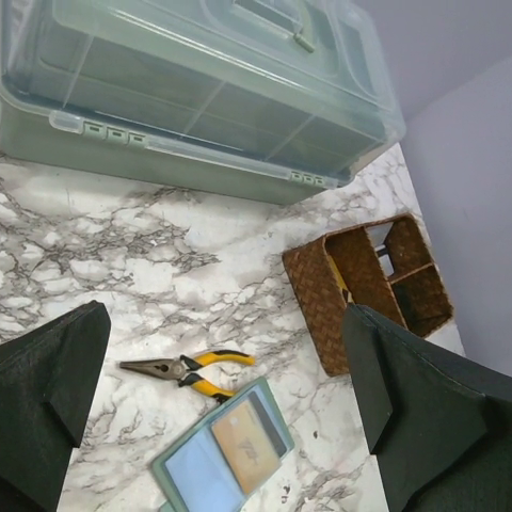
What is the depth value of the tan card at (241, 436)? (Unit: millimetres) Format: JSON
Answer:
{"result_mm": 461}
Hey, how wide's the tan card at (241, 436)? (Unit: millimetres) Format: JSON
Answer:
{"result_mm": 55}
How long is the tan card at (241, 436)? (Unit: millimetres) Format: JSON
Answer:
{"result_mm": 88}
